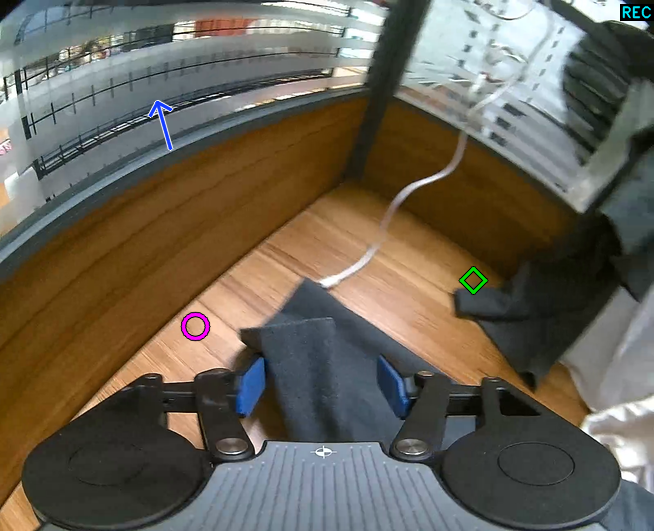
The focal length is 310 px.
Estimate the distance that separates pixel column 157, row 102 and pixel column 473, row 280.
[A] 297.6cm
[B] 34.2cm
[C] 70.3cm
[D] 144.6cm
[B]
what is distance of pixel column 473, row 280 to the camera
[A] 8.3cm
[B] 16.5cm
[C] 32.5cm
[C]
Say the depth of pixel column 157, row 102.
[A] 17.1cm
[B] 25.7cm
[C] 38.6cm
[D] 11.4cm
[D]
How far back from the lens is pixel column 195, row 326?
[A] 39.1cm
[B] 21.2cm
[B]
